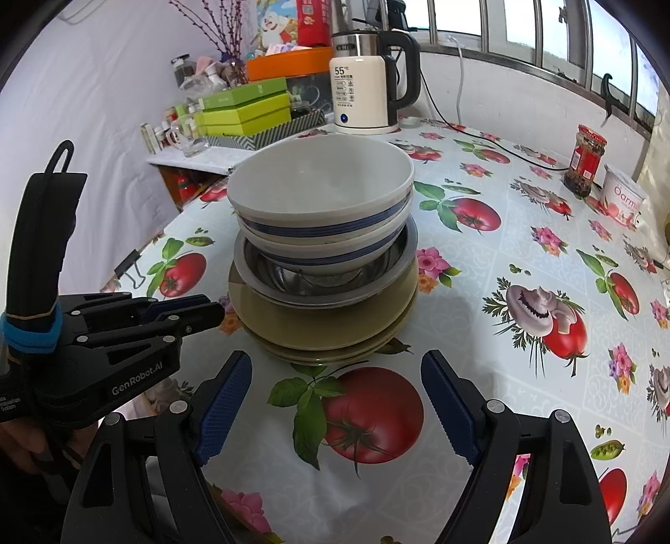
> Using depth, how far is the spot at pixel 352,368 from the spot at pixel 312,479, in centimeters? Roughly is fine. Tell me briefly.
Going straight from the spot at pixel 352,368 to the spot at pixel 312,479 covers 8 centimeters.
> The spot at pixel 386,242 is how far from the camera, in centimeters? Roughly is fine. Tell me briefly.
The camera sees the spot at pixel 386,242 at a depth of 13 centimeters.
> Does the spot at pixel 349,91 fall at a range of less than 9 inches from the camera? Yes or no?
No.
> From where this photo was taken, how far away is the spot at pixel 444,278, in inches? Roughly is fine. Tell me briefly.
The range from the camera to the spot at pixel 444,278 is 8 inches.
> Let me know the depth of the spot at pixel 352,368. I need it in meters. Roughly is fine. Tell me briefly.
From the lens, the spot at pixel 352,368 is about 0.17 meters away.
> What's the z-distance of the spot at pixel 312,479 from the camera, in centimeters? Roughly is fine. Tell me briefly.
Along the camera's viewing axis, the spot at pixel 312,479 is 13 centimeters out.
